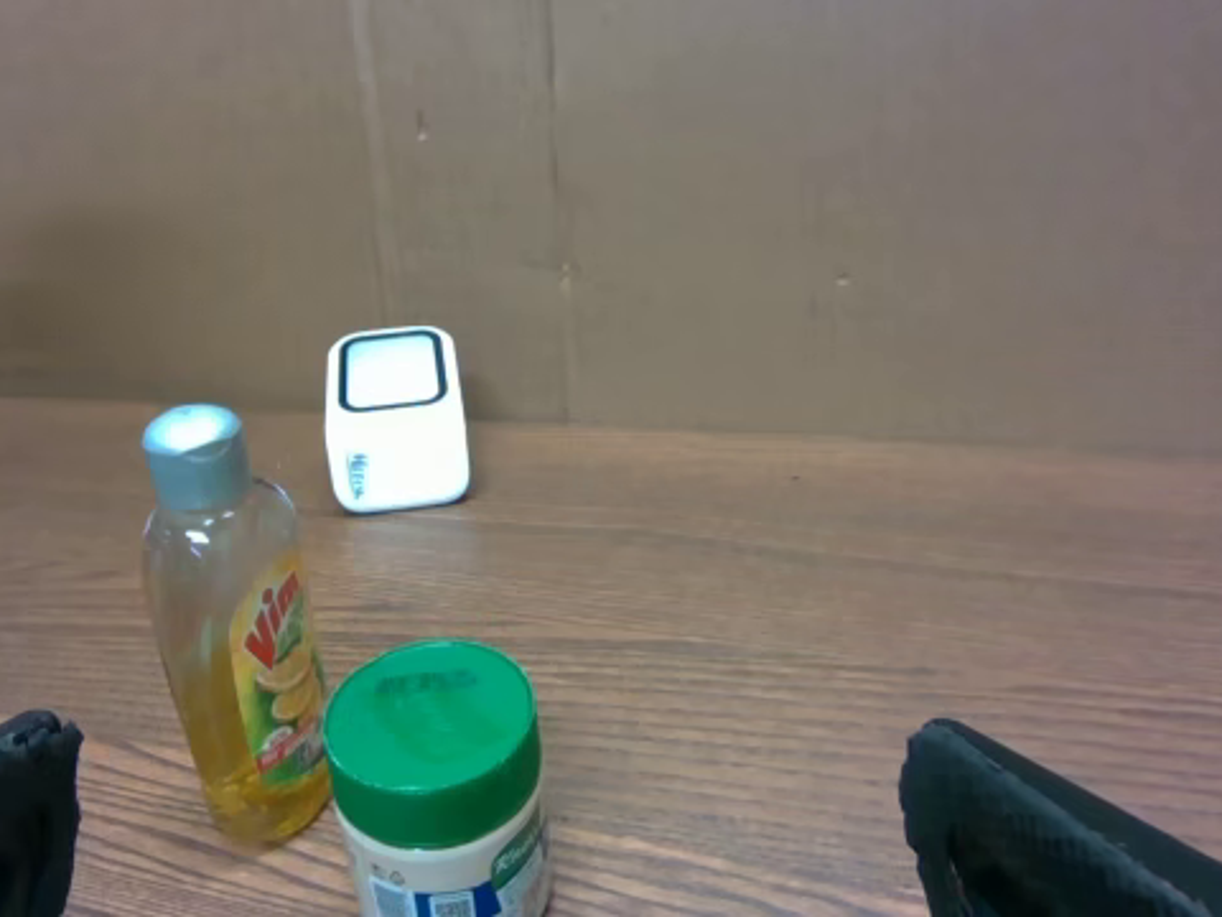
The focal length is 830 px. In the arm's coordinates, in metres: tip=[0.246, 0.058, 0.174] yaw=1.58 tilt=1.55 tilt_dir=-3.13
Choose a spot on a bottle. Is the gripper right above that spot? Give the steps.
Bottle: at (225, 582)
Going straight down, the gripper lands: below the image
Gap right in the image ≈ -0.100 m
Gap up in the image ≈ 0.155 m
Image right, in the arm's axes = (cos(yaw), sin(yaw)) = (cos(1.58), sin(1.58)) = (-0.009, 1.000)
Image up, in the arm's axes = (-sin(yaw), cos(yaw)) = (-1.000, -0.009)
Move = gap right × image right + gap up × image up = -0.100 × (-0.009, 1.000) + 0.155 × (-1.000, -0.009) = (-0.154, -0.101) m
Target = tip + move = (0.246, 0.058) + (-0.154, -0.101) = (0.092, -0.043) m
Length of the move = √((-0.154)² + (-0.101)²) = 0.184 m
Lined up (within 0.02 m)? 0.184 ≥ 0.02, so no
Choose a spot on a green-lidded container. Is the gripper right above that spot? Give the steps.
Green-lidded container: at (434, 711)
Going straight down, the gripper lands: below the image
Gap right in the image ≈ -0.030 m
Gap up in the image ≈ 0.122 m
Image right, in the arm's axes = (cos(yaw), sin(yaw)) = (cos(1.58), sin(1.58)) = (-0.009, 1.000)
Image up, in the arm's axes = (-sin(yaw), cos(yaw)) = (-1.000, -0.009)
Move = gap right × image right + gap up × image up = -0.030 × (-0.009, 1.000) + 0.122 × (-1.000, -0.009) = (-0.122, -0.031) m
Target = tip + move = (0.246, 0.058) + (-0.122, -0.031) = (0.124, 0.027) m
Length of the move = √((-0.122)² + (-0.031)²) = 0.126 m
Lined up (within 0.02 m)? 0.126 ≥ 0.02, so no
